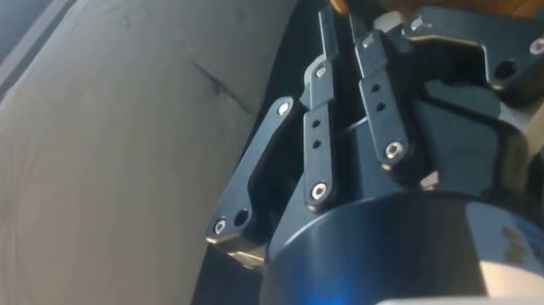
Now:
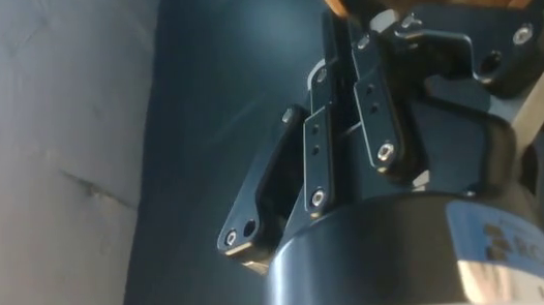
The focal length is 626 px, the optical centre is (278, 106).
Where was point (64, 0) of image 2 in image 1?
out of view
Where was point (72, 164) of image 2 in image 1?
[207, 60]
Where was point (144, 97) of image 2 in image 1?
[287, 12]
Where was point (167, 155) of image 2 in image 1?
[294, 73]
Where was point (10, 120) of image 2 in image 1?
[162, 5]
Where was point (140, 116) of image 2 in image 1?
[279, 29]
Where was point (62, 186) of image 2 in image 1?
[194, 78]
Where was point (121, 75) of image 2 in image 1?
out of view
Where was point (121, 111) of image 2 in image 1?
[262, 20]
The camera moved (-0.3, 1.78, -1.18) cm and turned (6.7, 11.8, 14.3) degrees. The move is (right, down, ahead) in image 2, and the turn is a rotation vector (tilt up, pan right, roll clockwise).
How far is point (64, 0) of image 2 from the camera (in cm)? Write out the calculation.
Same point in image 1: out of view, so can't triangulate
Depth: about 267.7 cm
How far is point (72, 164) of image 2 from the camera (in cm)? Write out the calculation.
Same point in image 1: (207, 60)
Lens distortion: small
Corrected for the turn = (207, 60) rotated by (-6.7, -11.8, -14.3) degrees = (72, 169)
Disparity in y = 169 - 164 = 5 px, too small to triangulate
Depth: about 224.8 cm
